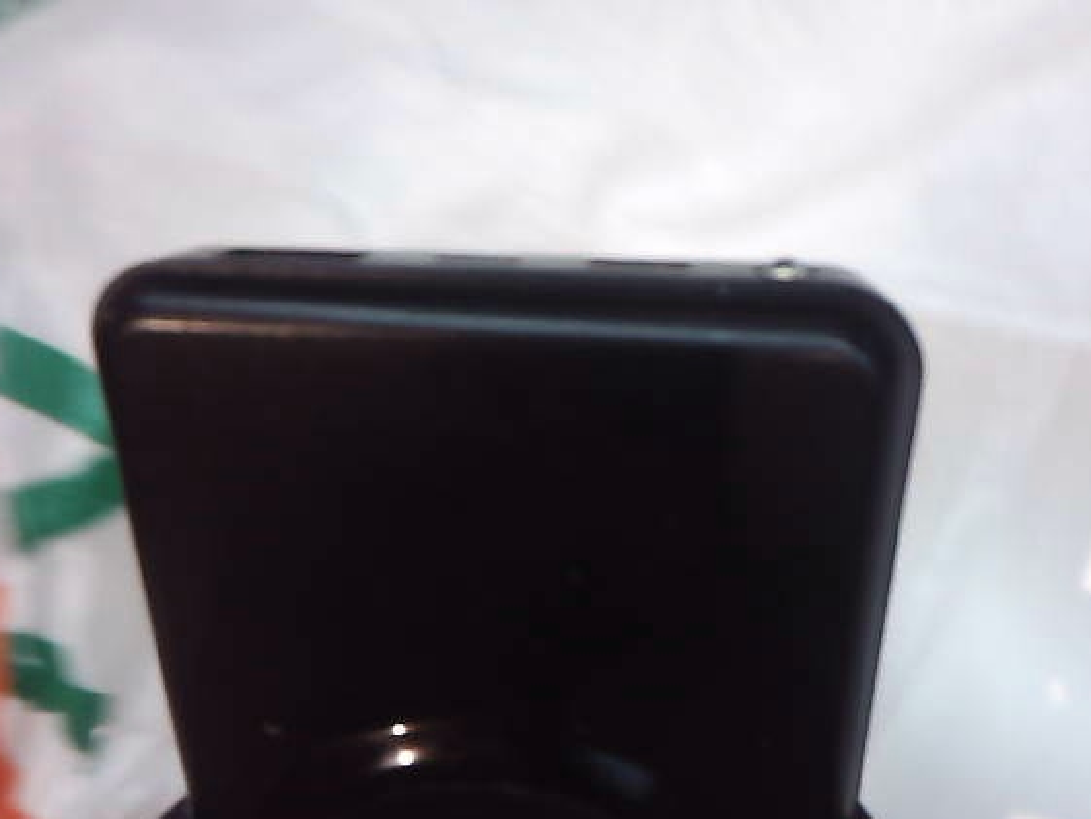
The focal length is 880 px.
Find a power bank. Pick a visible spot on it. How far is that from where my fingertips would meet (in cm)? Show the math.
Where the fingertips would meet: at (519, 808), depth ≈ 9.6 cm
Power bank: at (512, 584), depth ≈ 7.8 cm
Forward = object depth - fingertip depth = 7.8 - 9.6 = -1.8 cm
Right of the fingertips ≈ 0.1 cm
Down from the fingertips ≈ -2.7 cm
Straight-line distance = √(forward² + right² + down²) = √((-1.8)² + 0.1² + (-2.7)²) = 3.2 cm
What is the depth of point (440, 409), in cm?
7.4
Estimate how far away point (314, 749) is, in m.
0.085
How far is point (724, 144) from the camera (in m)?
0.210
